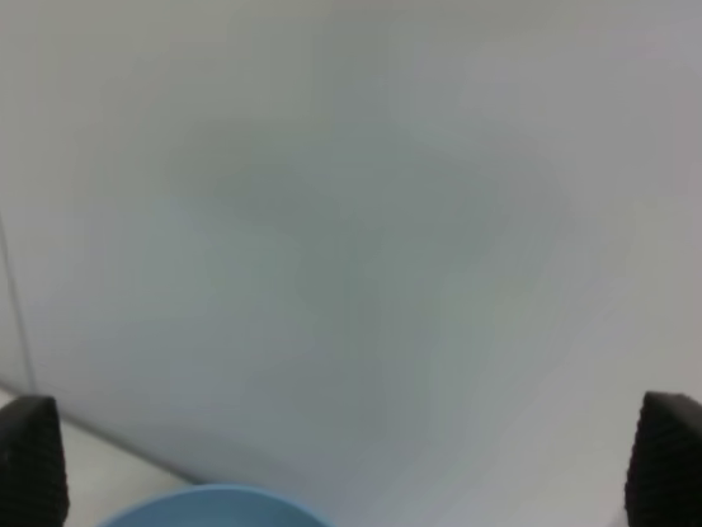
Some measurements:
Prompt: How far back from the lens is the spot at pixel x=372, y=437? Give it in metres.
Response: The spot at pixel x=372, y=437 sits 0.433 m from the camera.

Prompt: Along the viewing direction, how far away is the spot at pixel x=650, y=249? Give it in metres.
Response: Along the camera's viewing axis, the spot at pixel x=650, y=249 is 0.294 m out.

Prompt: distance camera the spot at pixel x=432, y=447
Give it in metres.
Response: The range from the camera to the spot at pixel x=432, y=447 is 0.416 m.

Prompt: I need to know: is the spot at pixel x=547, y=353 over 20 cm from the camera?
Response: yes

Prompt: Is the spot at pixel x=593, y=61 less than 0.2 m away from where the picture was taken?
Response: no

